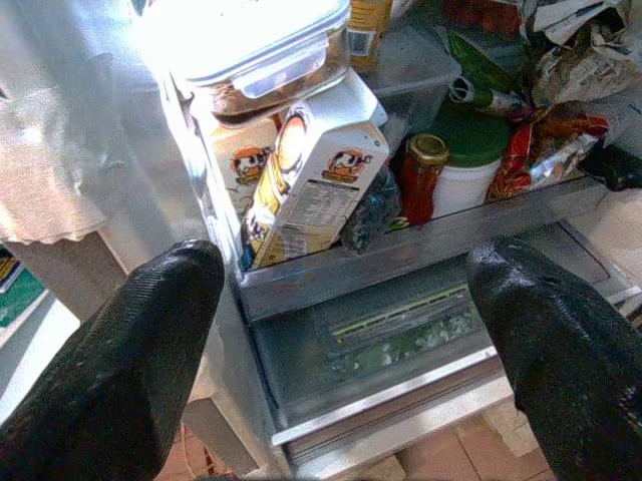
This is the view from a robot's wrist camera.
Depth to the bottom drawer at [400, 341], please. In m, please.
0.481 meters
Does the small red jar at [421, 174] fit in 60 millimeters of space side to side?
yes
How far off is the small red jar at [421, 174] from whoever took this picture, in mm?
391 millimeters
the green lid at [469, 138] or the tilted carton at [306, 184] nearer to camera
the tilted carton
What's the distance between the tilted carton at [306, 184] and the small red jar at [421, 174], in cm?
12.3 centimeters
